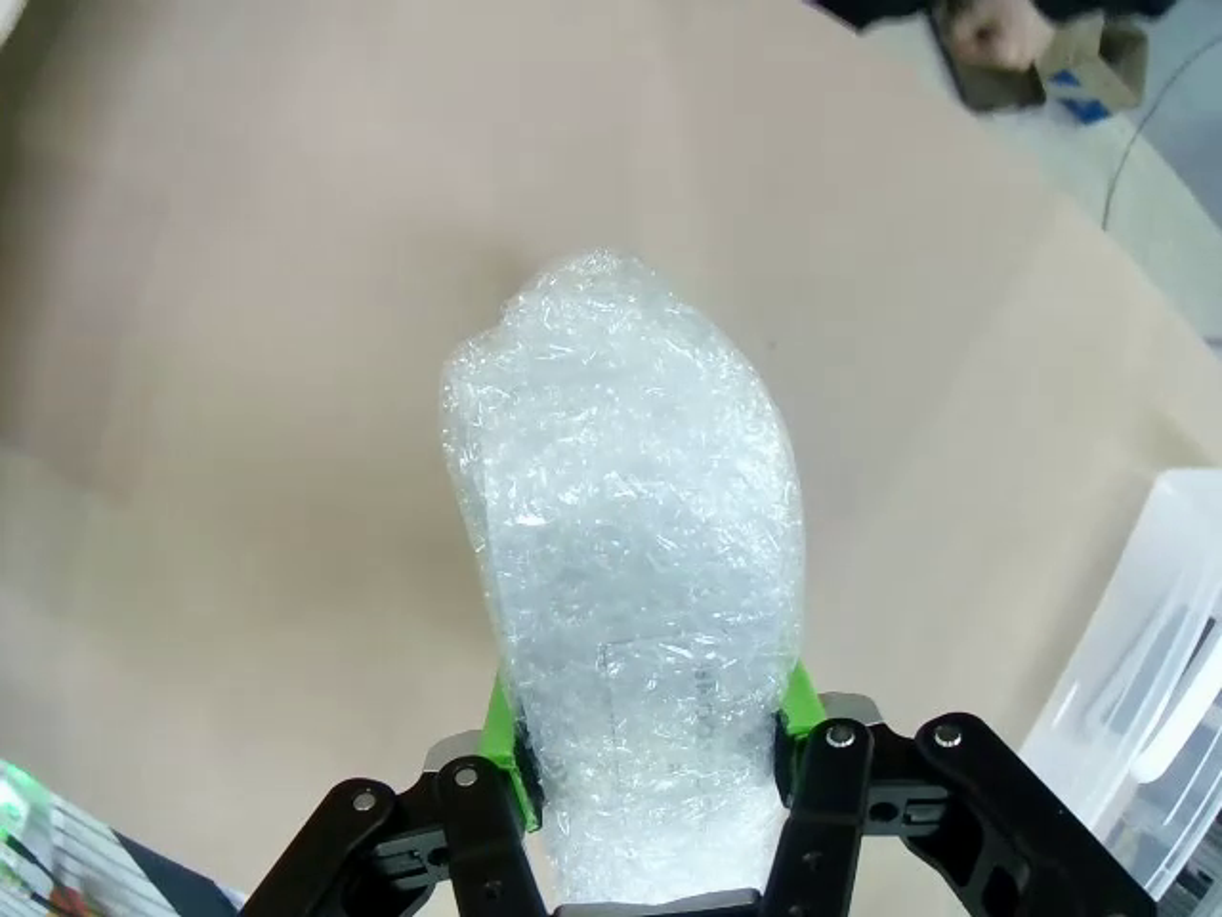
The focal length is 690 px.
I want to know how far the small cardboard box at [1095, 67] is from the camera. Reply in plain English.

Seen from the camera, the small cardboard box at [1095, 67] lies at a depth of 109.7 centimeters.

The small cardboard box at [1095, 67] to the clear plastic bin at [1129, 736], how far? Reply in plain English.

distance from the small cardboard box at [1095, 67] to the clear plastic bin at [1129, 736] is roughly 155.3 centimeters

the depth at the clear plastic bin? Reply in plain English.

The photo places the clear plastic bin at a depth of 29.6 centimeters.

